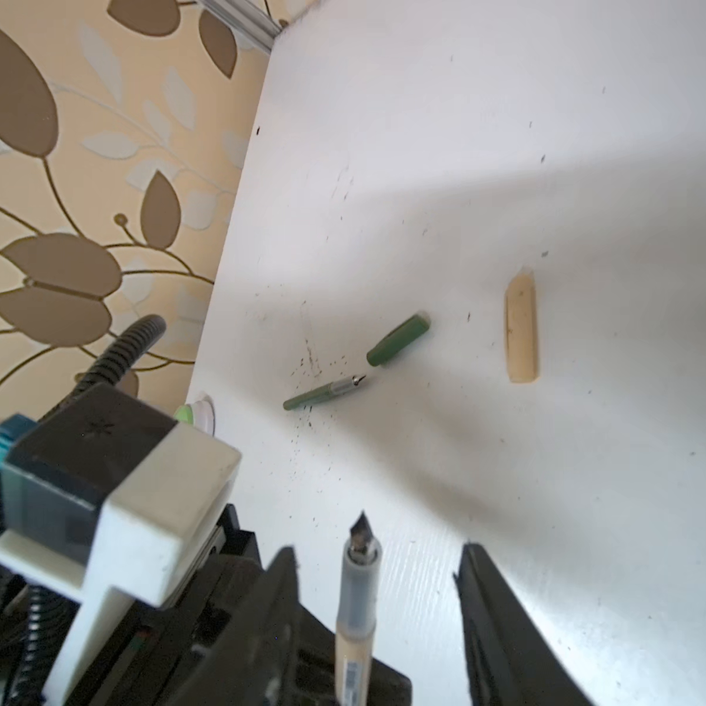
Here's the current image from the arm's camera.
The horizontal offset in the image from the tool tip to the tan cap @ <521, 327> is 8.2cm to the right.
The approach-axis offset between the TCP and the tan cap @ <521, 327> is 14.1cm.
